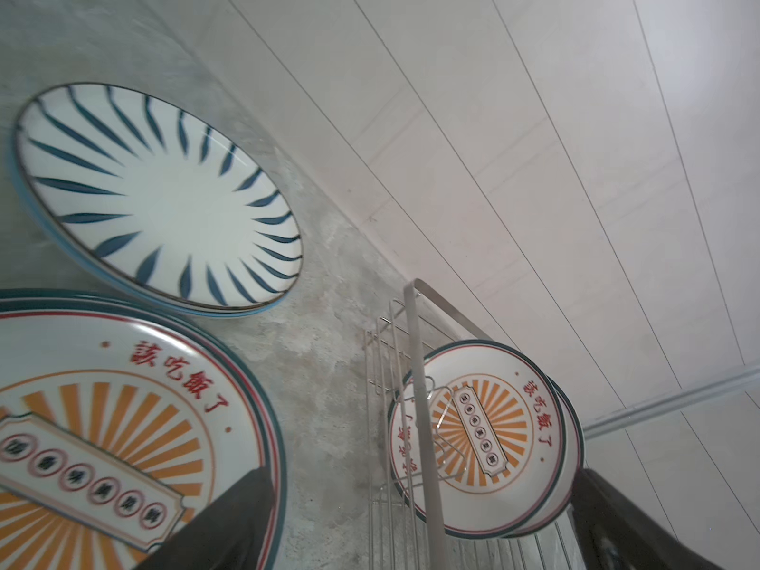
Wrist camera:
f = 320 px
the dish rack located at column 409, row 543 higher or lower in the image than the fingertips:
Lower.
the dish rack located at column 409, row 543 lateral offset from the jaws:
Left by 0.9 centimeters.
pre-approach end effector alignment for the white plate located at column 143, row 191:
Left by 21.6 centimeters, up by 5.0 centimeters.
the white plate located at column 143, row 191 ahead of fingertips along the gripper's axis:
20.4 centimeters.
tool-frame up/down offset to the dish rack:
Down by 25.8 centimeters.
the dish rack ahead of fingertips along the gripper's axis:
12.5 centimeters.
